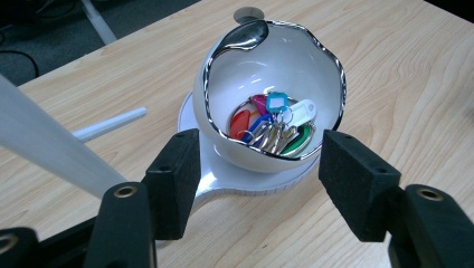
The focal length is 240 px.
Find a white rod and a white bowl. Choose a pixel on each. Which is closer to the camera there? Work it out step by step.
White rod: at (35, 136), depth: about 9.8 cm
White bowl: at (290, 66), depth: about 25.1 cm
Depths: 9.8 < 25.1
Closer: white rod
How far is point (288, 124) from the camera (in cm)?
23.2
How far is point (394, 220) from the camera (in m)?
0.07
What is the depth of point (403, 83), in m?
0.32
